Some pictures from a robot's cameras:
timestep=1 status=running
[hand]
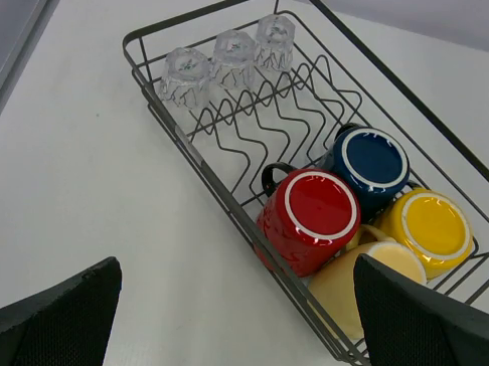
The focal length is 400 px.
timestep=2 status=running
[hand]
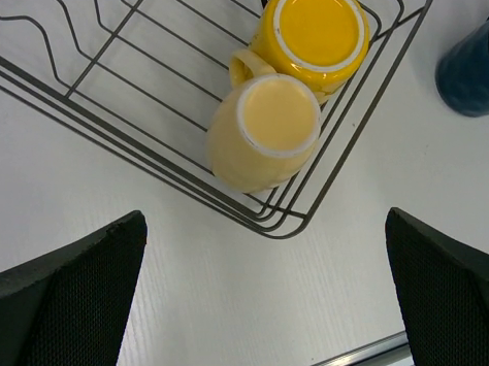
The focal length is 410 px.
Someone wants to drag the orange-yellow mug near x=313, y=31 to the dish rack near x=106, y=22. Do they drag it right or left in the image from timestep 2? left
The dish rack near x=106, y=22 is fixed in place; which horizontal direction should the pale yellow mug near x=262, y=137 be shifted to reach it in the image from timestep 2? left
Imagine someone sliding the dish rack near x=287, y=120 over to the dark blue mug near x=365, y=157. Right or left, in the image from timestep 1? right
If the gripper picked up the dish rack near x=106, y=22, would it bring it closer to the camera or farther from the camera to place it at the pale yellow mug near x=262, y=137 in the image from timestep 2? closer
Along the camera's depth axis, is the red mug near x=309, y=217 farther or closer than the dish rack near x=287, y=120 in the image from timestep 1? closer
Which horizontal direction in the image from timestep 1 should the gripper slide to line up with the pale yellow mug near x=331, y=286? right
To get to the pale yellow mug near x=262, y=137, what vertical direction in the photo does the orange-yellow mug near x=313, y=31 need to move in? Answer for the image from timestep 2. down
